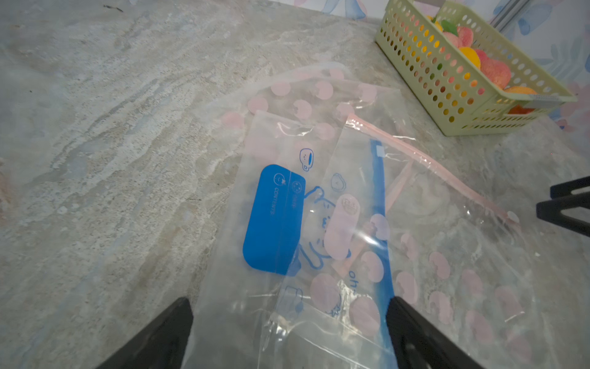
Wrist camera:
Operator: Imagine the robot picked up the blue label and placed it at the pale green perforated basket at pixel column 424, row 66. Would it have moved the object closer to the camera or farther from the camera?
Robot: farther
Operator: Can you tell me if the blue label is right or left of the pale green perforated basket at pixel column 424, row 66 in this shot?
Robot: left
Operator: Is the blue label too wide for a 0.7in grip?
Robot: yes
Operator: Tell me whether the blue label needs to go down or up in the image to reach the pale green perforated basket at pixel column 424, row 66.
Robot: up
